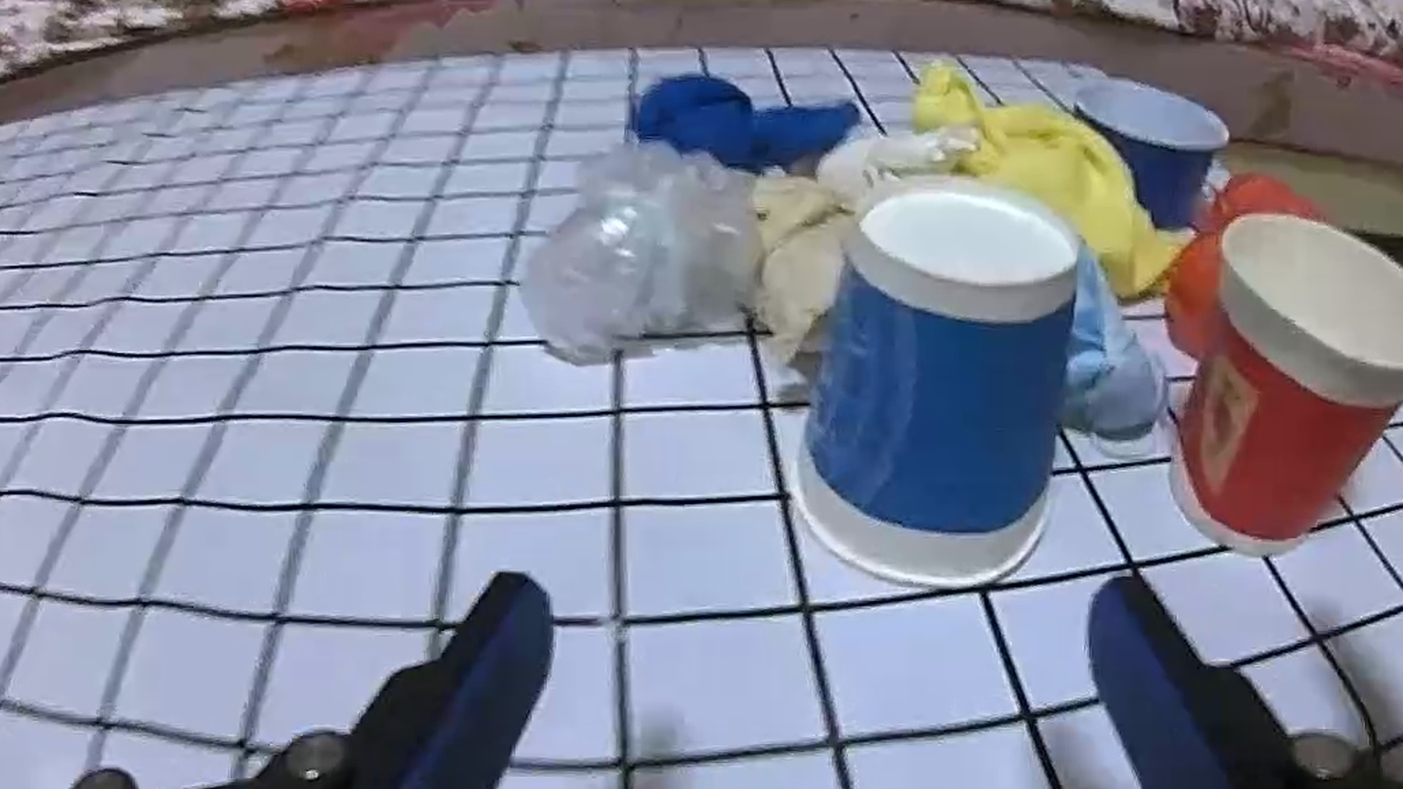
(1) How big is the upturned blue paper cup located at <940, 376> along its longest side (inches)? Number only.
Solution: 3.8
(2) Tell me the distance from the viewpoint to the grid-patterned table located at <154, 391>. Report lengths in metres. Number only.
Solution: 0.227
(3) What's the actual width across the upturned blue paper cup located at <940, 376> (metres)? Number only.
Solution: 0.058
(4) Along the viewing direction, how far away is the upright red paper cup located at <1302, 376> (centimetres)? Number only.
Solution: 17.7
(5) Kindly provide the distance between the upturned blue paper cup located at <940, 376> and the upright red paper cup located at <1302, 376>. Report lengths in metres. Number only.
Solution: 0.091
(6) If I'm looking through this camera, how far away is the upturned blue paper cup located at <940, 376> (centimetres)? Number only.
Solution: 17.6
